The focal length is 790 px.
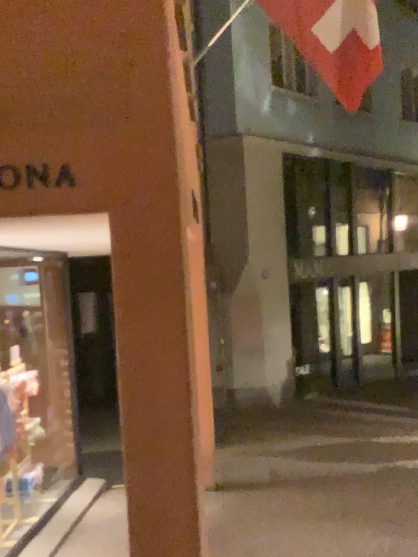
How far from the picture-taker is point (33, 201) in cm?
316

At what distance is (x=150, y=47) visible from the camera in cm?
315

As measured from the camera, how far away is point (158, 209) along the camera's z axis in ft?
10.3

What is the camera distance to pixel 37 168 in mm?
3158

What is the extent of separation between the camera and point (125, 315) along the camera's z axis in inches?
123

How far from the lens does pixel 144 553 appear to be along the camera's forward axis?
317 centimetres

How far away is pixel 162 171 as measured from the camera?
316 cm

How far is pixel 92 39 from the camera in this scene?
3142 millimetres

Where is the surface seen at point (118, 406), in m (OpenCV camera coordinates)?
(-0.37, 0.52, 3.17)

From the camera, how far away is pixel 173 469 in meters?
3.16
